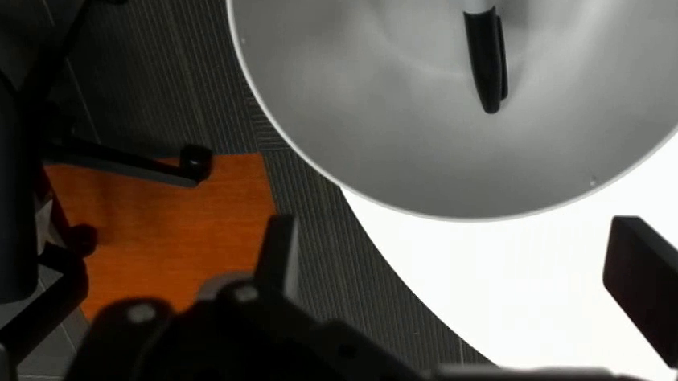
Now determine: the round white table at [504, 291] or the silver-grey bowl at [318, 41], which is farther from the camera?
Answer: the round white table
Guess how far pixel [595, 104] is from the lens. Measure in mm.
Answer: 243 millimeters
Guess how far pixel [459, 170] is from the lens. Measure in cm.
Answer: 25.9 centimeters
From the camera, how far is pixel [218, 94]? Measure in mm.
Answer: 1121 millimeters
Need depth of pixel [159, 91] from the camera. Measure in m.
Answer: 1.142 meters
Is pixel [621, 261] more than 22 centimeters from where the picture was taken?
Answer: no
